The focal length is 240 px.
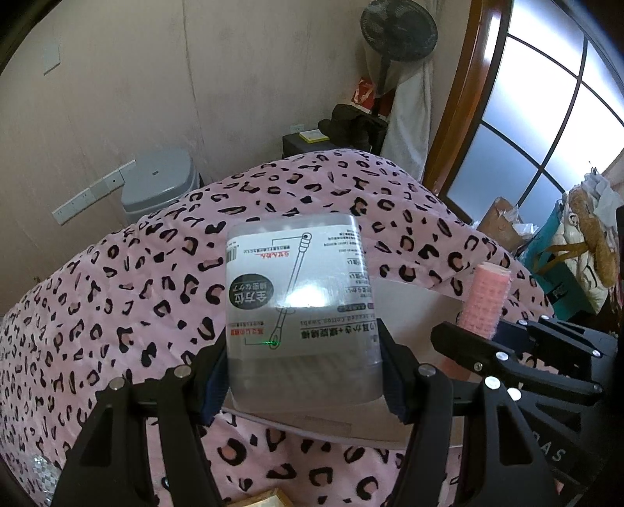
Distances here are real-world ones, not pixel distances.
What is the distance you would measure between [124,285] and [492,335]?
1.560ft

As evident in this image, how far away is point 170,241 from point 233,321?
367 millimetres

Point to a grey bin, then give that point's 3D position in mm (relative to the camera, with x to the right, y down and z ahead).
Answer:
(160, 187), at (-453, -230, 624)

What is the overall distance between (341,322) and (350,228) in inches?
1.47

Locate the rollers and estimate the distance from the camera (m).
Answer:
(484,300), 0.098 m

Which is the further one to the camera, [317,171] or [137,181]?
[137,181]

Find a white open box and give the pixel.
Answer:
(413, 312)

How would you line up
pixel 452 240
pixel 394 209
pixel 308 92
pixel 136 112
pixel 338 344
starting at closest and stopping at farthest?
pixel 338 344, pixel 452 240, pixel 394 209, pixel 136 112, pixel 308 92

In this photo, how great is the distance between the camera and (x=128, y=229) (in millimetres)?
406

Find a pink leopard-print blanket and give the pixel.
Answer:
(116, 293)

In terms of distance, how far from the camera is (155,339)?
0.281 m

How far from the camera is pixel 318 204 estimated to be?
1.459 ft

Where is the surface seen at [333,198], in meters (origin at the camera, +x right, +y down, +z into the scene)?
(0.055, -0.123, 0.455)

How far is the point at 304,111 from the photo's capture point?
1.063 m

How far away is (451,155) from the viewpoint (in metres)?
1.058

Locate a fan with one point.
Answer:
(397, 35)

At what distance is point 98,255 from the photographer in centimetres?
35.3

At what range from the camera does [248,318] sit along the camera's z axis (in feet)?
0.280

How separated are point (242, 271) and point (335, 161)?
525 mm

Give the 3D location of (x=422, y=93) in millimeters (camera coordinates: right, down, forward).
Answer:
(554, -796, 832)

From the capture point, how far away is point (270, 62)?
2.521 feet
